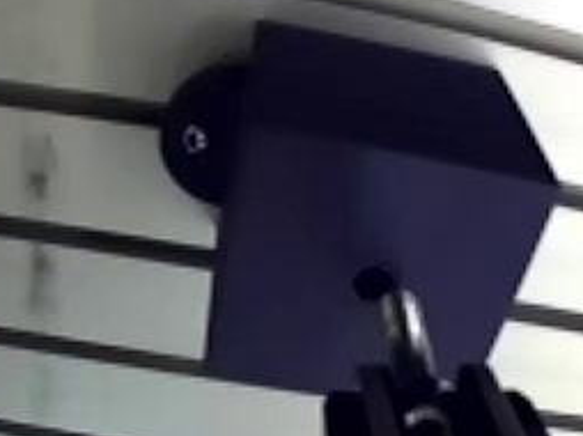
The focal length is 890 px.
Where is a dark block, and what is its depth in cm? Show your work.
Position in the image: (393, 180)
Opposite edges: (228, 196), (530, 255)
Size in pixels = sqrt((530 - 228)**2 + (255 - 196)**2) = 308 px
Actual size ~ 7.5 cm
Depth = focal length * actual size / size in pixels = 890 * 7.5 / 308 = 21.7 cm
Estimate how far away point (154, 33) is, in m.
0.25
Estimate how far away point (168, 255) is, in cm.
30.1
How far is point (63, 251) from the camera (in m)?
0.30
